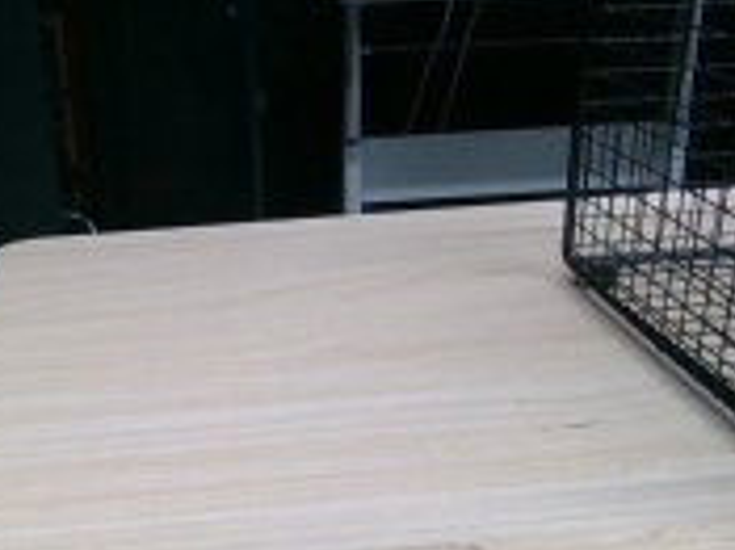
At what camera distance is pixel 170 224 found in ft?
5.912

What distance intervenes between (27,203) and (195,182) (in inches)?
13.85

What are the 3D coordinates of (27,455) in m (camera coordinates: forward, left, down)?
(0.282, 0.110, 0.058)

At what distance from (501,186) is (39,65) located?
115.0 cm

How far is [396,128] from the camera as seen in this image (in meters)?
2.109

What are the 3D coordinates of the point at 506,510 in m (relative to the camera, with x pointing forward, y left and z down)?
(0.259, -0.038, 0.066)

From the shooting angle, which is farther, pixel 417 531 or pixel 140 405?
pixel 140 405

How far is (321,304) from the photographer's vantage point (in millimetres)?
406

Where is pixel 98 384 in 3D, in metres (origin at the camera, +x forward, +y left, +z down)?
(0.332, 0.101, 0.041)

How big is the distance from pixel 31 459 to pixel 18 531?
0.039 metres

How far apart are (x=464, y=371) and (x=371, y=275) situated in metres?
0.108

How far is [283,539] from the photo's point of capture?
244 millimetres

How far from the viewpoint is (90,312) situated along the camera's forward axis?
1.301 feet

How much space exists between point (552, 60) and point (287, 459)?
197.0 cm

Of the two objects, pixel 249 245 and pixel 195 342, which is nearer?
pixel 195 342

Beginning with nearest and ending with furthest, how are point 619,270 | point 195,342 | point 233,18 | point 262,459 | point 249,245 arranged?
point 262,459 < point 195,342 < point 619,270 < point 249,245 < point 233,18

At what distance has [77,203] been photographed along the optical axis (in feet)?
6.202

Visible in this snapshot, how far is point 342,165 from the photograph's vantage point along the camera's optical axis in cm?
206.1

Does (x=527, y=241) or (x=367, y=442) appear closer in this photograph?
(x=367, y=442)

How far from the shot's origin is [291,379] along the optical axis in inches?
13.19

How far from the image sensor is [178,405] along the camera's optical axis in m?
0.316

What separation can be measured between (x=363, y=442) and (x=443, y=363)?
0.066 metres

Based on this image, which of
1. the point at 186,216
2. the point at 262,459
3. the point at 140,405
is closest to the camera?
the point at 262,459
